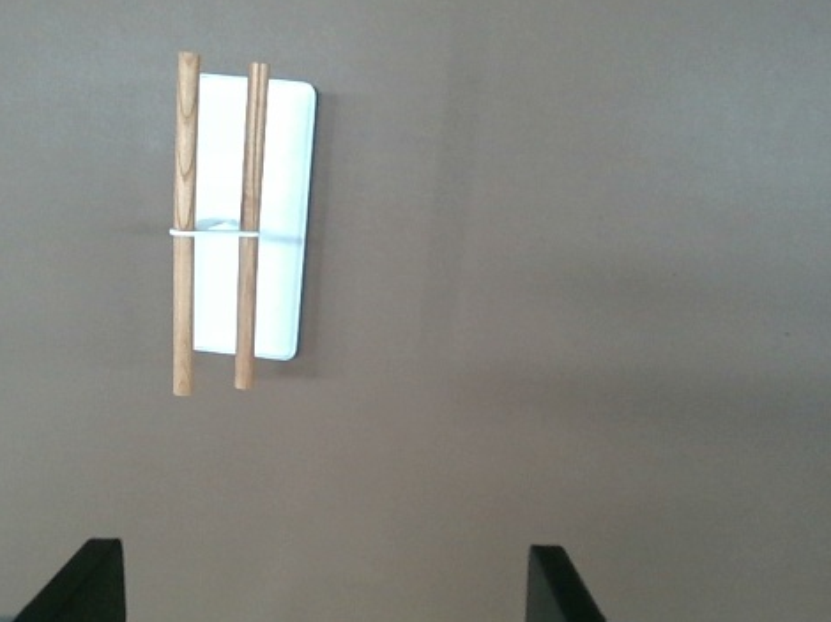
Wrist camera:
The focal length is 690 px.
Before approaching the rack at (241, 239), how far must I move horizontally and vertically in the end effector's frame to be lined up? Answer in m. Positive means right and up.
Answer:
-0.085, 0.095
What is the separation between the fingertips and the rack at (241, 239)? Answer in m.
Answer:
0.373
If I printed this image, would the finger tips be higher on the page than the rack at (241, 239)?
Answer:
no
